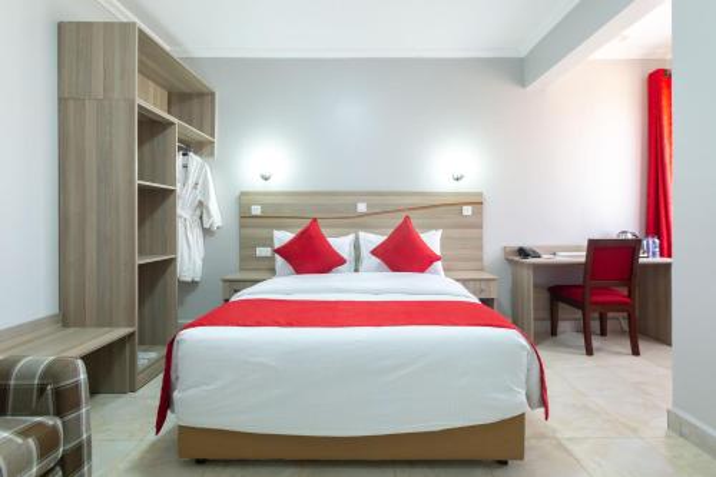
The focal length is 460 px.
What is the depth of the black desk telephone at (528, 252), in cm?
443.8
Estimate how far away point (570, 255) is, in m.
4.50
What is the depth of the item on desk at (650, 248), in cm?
441.4
